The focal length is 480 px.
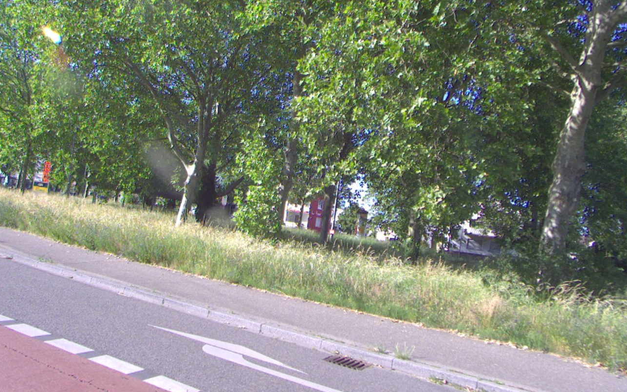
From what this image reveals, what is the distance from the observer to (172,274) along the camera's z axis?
10426mm

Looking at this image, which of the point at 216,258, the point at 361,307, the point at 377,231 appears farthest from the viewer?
the point at 377,231

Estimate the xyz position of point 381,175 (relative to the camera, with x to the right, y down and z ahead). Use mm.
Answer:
(1297, -378, 9439)

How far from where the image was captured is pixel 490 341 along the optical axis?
7.76 m

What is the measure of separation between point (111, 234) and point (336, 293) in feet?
22.7

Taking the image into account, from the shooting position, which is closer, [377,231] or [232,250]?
[232,250]

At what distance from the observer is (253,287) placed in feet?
32.7

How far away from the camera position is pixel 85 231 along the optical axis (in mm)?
13083

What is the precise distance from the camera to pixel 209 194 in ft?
118

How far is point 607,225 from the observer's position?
43.9 metres

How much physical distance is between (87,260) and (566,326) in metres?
9.87

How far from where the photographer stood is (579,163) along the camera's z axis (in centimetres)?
1168

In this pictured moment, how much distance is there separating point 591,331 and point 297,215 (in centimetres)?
7002

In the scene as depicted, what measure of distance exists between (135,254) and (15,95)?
23.3m

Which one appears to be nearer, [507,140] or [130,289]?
[130,289]

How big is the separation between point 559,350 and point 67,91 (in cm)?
2252

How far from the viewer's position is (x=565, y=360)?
23.4ft

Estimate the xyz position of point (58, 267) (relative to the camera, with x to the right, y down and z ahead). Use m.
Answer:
(-5.41, 1.44, 9.71)

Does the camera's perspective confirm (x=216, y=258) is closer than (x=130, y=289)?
No

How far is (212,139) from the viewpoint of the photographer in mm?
29906

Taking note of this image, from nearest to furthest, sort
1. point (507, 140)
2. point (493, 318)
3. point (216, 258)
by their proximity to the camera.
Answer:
point (493, 318)
point (507, 140)
point (216, 258)

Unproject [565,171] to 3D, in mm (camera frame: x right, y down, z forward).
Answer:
(5777, -512, 11649)

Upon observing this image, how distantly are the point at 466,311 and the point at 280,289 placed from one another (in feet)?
11.8
